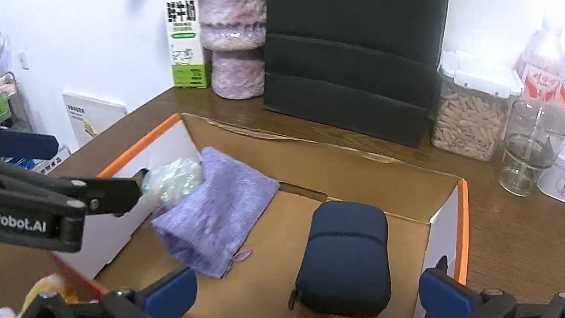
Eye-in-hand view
If the purple knitted pouch near (221,211) marks the destination, how far should the dark blue zip case near (346,257) travel left/right, up/down and forward/back as the camera sees it?
Left: 0.112 m, up: 0.034 m, forward: 0.045 m.
Toward which side of the frame must the dark blue zip case near (346,257) be moved to get to the open cardboard box near (447,216)? Say left or right.
Right.
When the dark blue zip case near (346,257) is moved to the iridescent plastic wad, does it go right or left in the photo?
Left.
